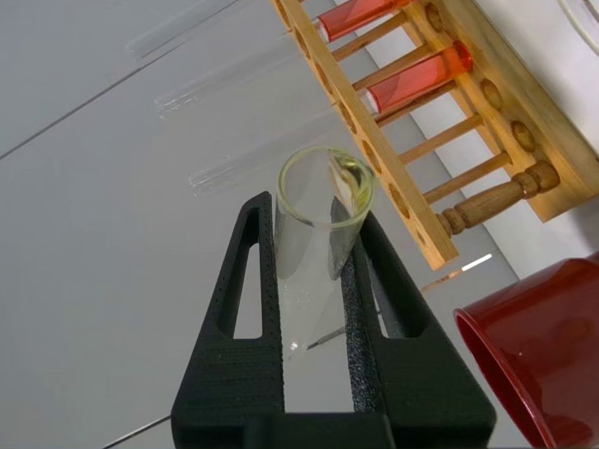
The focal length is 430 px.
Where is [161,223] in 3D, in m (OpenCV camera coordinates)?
(-0.161, -0.001, 0.485)

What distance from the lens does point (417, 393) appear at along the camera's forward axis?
0.071 meters

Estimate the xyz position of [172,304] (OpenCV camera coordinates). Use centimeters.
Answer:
(-14.2, 9.0, 46.6)

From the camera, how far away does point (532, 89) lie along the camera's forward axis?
221 mm

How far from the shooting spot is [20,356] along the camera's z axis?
1.587 feet

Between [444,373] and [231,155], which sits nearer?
[444,373]

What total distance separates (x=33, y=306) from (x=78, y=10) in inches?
15.71

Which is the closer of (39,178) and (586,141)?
(586,141)

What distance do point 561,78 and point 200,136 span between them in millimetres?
378

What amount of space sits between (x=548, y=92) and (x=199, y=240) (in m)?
0.358

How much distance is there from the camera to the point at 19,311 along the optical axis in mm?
494

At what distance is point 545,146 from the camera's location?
220 mm

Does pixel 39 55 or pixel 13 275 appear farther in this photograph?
pixel 39 55

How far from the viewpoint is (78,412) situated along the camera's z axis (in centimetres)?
46.1

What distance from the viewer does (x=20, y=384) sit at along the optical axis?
47.8 cm

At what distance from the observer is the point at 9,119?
0.543 meters

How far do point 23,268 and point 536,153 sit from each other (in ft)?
1.801

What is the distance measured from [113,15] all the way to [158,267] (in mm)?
346

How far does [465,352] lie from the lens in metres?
0.409

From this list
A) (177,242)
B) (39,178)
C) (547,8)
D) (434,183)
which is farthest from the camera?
(39,178)

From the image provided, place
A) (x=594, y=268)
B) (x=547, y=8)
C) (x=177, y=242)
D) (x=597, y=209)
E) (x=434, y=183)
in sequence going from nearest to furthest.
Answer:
(x=547, y=8) → (x=594, y=268) → (x=597, y=209) → (x=434, y=183) → (x=177, y=242)

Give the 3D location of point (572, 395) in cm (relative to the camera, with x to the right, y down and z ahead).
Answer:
(11.5, 7.3, 18.8)

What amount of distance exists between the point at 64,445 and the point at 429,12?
54.4cm
